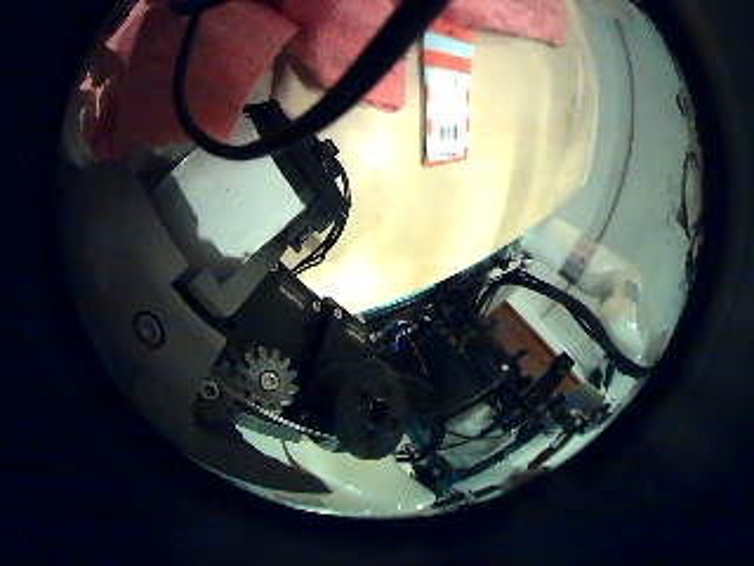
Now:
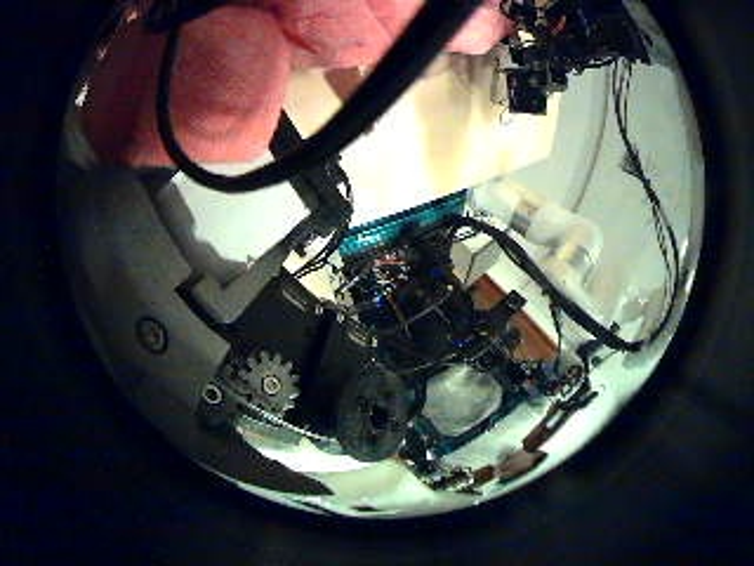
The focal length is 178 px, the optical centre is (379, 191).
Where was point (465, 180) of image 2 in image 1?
[523, 226]
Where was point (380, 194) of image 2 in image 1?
[429, 263]
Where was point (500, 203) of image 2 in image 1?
[551, 248]
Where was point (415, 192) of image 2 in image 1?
[472, 252]
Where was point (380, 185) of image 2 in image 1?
[432, 252]
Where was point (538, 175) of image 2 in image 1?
[566, 198]
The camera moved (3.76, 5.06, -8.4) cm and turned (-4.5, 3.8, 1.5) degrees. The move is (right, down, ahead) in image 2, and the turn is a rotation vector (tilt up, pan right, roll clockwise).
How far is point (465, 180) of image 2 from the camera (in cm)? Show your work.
Same point in image 1: (523, 226)
Lens distortion: too large to triangulate
Depth ≈ 31.9 cm
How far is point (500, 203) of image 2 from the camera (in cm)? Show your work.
Same point in image 1: (551, 248)
Lens distortion: too large to triangulate
Depth ≈ 34.9 cm
